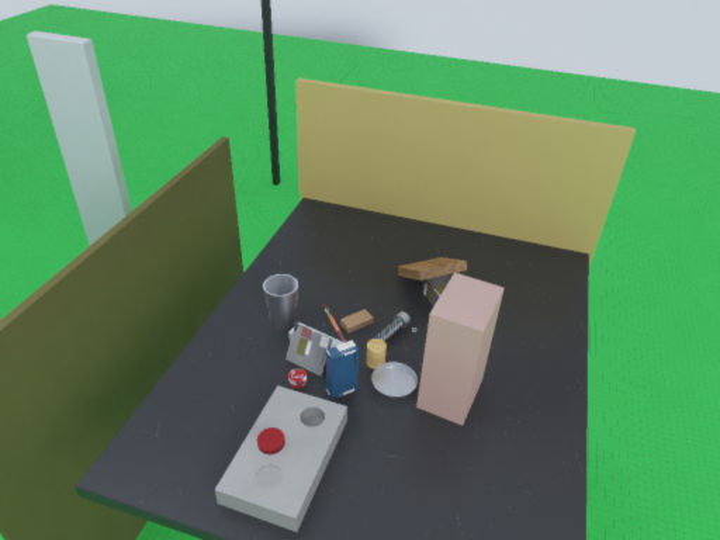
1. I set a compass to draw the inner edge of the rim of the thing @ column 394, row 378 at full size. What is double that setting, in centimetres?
Approx. 8.1 centimeters.
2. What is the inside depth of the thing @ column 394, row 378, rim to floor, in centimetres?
Approx. 1.0 centimeters.
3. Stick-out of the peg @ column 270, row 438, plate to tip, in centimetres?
Approx. 1.1 centimeters.
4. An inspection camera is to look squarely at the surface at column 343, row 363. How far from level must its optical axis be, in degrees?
Approx. 1 degree.
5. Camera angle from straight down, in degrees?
Approx. 53 degrees.
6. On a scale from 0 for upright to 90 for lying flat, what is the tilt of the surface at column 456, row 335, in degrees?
Approx. 0 degrees.
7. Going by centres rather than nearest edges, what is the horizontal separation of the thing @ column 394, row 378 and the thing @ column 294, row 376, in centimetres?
Approx. 17.8 centimeters.
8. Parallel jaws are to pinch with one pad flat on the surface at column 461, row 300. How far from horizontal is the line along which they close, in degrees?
Approx. 90 degrees.
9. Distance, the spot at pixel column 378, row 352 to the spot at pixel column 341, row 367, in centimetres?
Approx. 10.3 centimeters.
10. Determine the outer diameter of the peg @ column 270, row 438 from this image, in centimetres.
Approx. 4.4 centimeters.
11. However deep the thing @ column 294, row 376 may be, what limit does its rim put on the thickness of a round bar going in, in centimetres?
Approx. 2.8 centimeters.
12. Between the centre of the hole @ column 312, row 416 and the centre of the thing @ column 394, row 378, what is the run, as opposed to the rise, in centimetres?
Approx. 18.1 centimeters.
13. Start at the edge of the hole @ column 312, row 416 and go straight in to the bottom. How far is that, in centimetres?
Approx. 2.4 centimeters.
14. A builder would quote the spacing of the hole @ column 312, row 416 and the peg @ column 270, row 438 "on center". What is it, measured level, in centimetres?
Approx. 8.2 centimeters.
